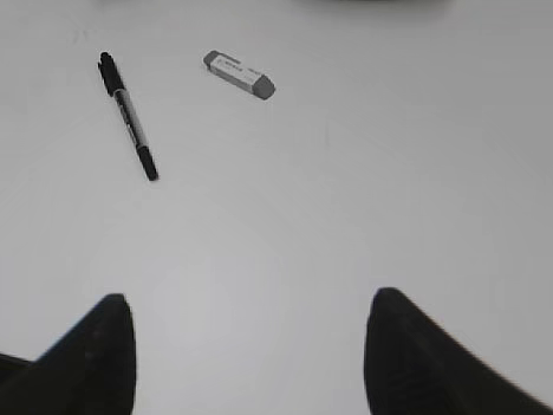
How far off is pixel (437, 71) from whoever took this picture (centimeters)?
46.7 centimeters

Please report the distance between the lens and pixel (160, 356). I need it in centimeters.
35.0 centimeters

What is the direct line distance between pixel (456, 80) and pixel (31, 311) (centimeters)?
35.3 centimeters

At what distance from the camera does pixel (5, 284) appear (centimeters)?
38.1 centimeters

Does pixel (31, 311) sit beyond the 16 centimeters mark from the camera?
yes

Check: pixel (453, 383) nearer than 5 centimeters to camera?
no

